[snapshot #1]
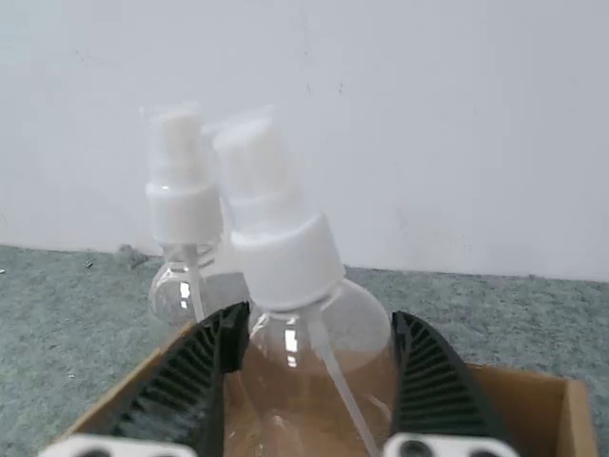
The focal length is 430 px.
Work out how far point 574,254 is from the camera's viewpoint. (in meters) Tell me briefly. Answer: 0.256 m.
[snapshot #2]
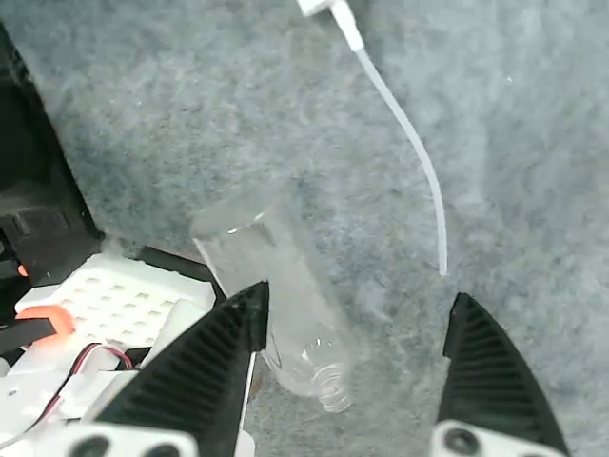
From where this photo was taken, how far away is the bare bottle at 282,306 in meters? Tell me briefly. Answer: Somewhere near 0.218 m.
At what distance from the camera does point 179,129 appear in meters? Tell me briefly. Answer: Estimated at 0.184 m.
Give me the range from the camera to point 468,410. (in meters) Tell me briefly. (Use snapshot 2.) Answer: Estimated at 0.087 m.
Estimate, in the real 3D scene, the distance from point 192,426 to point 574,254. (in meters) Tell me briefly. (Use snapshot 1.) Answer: Looks like 0.250 m.
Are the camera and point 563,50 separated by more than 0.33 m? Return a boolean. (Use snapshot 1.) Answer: False
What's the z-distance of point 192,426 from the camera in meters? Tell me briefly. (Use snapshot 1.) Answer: Looks like 0.082 m.
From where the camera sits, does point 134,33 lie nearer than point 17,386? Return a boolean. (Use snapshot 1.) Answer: False
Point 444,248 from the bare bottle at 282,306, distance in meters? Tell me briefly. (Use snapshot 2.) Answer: I'd say 0.086 m.
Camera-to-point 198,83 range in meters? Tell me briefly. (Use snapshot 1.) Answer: Approximately 0.306 m.
